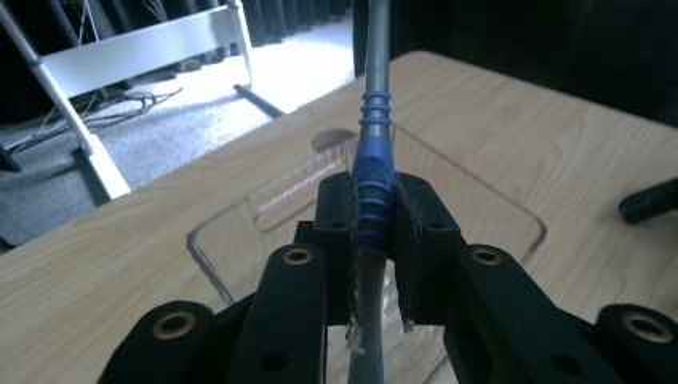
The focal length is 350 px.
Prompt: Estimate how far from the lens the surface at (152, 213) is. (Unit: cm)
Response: I'd estimate 29.7 centimeters.

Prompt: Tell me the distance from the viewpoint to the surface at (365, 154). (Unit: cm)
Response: Somewhere near 11.5 centimeters.

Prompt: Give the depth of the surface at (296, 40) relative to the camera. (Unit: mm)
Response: 2145 millimeters from the camera.

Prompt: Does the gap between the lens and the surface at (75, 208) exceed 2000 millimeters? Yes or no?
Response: No

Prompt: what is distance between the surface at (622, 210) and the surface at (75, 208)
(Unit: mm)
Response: They're about 1444 millimeters apart.

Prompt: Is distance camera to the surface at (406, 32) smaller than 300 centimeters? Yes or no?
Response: Yes

